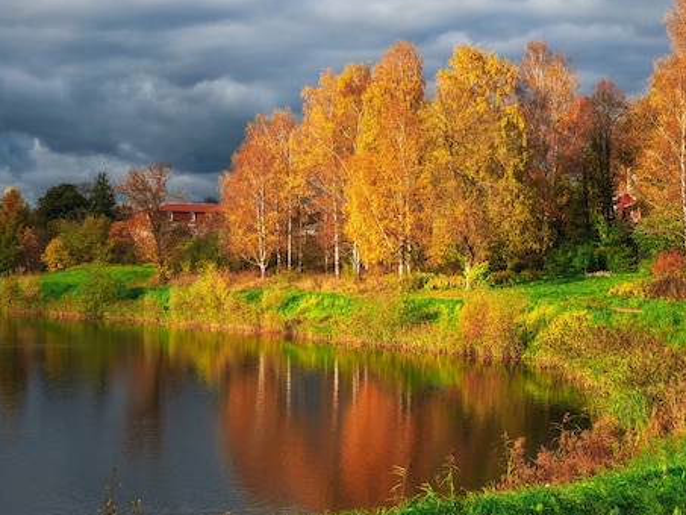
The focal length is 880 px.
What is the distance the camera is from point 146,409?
28452 millimetres

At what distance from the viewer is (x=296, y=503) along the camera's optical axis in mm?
17639

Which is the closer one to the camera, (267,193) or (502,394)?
(502,394)

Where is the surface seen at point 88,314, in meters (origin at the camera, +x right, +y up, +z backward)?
(-16.71, -3.71, -59.28)

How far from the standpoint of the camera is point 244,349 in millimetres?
42603

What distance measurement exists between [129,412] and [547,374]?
1460 cm

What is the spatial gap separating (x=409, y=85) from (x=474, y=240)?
37.2 feet

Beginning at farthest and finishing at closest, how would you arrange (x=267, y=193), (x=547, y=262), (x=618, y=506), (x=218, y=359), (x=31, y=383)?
(x=267, y=193) > (x=547, y=262) > (x=218, y=359) > (x=31, y=383) > (x=618, y=506)

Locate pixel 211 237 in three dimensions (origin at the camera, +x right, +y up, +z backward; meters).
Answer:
(-9.88, 1.55, -67.03)

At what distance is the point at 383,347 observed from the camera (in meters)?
40.3

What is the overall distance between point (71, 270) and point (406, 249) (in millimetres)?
34895

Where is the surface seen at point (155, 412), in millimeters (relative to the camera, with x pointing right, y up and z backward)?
(-5825, -4818, -28010)

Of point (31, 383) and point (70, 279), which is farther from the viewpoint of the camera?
point (70, 279)

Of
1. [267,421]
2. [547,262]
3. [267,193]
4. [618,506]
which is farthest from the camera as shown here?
[267,193]

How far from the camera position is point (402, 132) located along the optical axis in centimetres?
4735

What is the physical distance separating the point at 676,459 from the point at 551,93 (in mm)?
44591

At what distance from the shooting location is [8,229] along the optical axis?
78.3 m

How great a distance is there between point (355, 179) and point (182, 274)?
60.6 ft

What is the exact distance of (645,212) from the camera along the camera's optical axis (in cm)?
5083

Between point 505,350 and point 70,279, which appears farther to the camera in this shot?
point 70,279

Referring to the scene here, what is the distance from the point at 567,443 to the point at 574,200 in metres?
39.9

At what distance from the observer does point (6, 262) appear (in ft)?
251

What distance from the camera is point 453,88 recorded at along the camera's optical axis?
48545 millimetres
